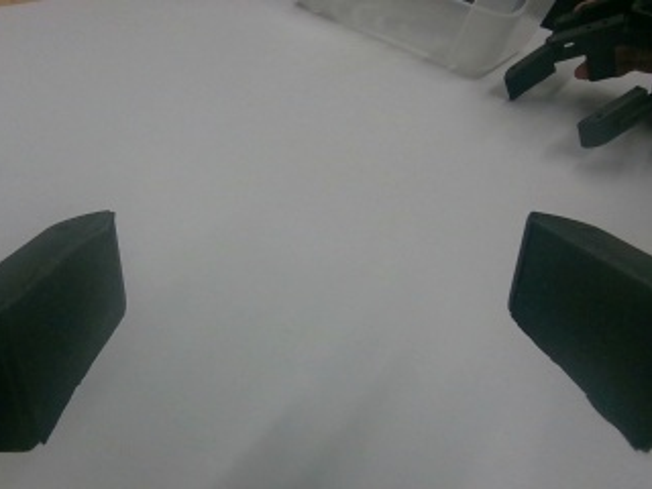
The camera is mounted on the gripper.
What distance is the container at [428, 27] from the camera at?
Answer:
Approx. 38.5 cm.
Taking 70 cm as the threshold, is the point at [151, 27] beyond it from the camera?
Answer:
No.
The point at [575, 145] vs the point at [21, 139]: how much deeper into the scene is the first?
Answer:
Approx. 11.2 cm.
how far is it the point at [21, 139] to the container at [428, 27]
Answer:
Approx. 32.5 cm.
